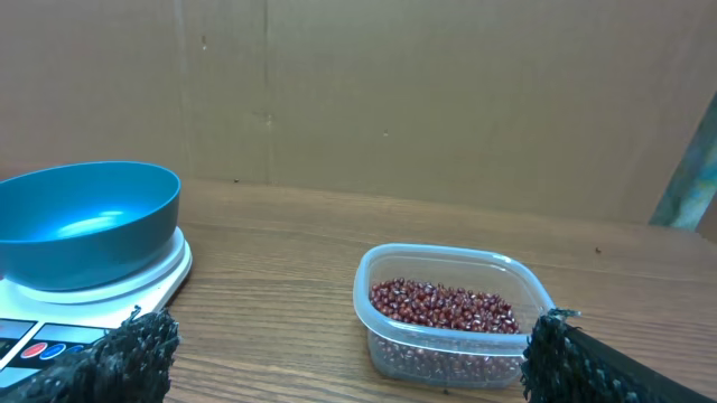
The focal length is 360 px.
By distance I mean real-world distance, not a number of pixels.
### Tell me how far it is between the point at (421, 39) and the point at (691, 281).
Approximately 19 inches

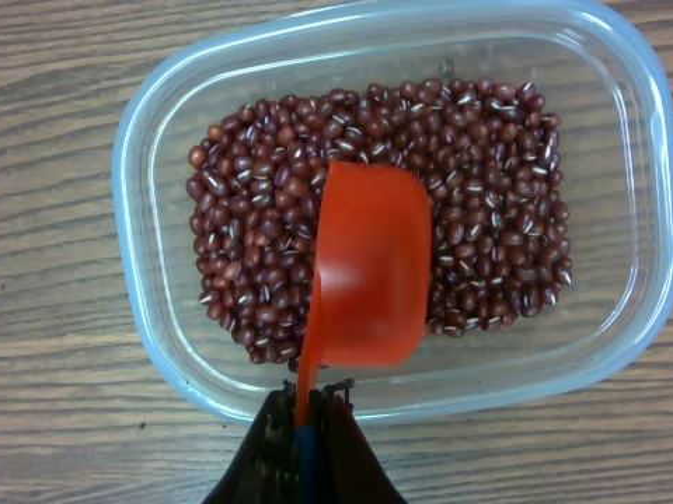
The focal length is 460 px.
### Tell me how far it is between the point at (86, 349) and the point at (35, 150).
Approximately 4 inches

